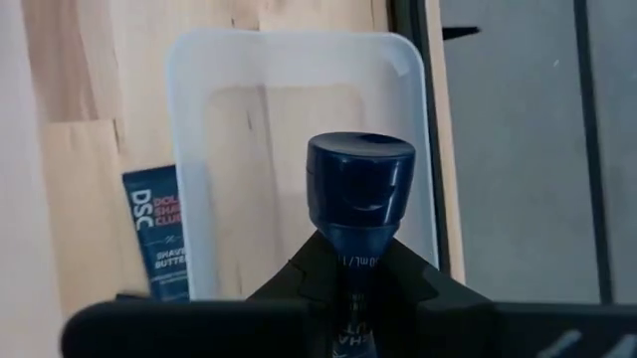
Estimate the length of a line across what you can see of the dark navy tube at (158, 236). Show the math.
Physical size ≈ 2.5 cm
Opposite edges: (138, 240), (181, 232)
Size in the image = √((181 - 138)² + (240 - 232)²) = 44 px
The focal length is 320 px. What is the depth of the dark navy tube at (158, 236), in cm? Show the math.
Depth = focal length · physical size / size in the image = 320 · 2.5 / 44 = 18.2 cm
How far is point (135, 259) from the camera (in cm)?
19.4
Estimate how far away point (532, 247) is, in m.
1.243
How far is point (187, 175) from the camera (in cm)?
20.1
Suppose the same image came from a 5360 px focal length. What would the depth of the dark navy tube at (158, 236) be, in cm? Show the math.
Depth = focal length · physical size / size in the image = 5360 · 2.5 / 44 = 304.5 cm
